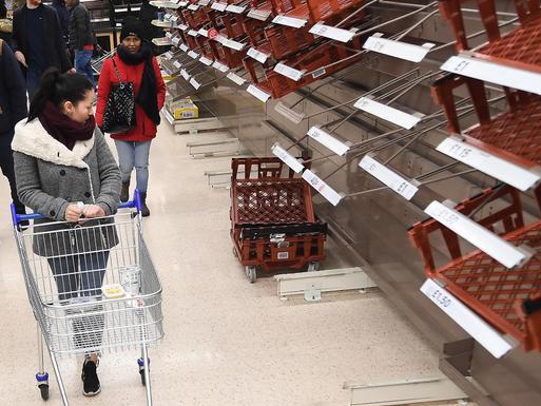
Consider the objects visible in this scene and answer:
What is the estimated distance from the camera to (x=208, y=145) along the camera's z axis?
7548 millimetres

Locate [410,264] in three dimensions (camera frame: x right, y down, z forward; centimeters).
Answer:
(77, 35, 385)

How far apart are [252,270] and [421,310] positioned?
1067 mm

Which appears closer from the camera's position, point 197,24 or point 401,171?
point 401,171

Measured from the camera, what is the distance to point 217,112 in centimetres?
842

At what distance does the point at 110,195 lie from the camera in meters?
2.92

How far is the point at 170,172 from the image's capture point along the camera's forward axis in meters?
6.61

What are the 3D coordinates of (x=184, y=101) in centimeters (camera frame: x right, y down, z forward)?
(-128, -148, 896)

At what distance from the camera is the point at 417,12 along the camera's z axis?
306cm

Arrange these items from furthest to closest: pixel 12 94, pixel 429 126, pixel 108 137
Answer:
pixel 108 137 → pixel 12 94 → pixel 429 126

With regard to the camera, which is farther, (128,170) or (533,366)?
(128,170)

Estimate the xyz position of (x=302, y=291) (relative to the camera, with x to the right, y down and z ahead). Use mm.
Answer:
(173, 562, 4079)

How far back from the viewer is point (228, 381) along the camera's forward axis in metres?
3.26

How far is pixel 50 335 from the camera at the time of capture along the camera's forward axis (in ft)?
8.02

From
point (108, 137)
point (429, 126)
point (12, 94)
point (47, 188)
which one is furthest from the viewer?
point (108, 137)

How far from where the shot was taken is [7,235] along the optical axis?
4969 millimetres

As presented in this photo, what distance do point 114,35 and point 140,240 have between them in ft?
30.6

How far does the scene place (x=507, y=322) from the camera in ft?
7.01

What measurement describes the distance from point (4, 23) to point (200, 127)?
375cm

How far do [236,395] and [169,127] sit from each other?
19.5 ft

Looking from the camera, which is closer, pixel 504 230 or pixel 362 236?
pixel 504 230

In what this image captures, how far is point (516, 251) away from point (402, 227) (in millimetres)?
1803

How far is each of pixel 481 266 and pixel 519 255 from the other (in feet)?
1.42
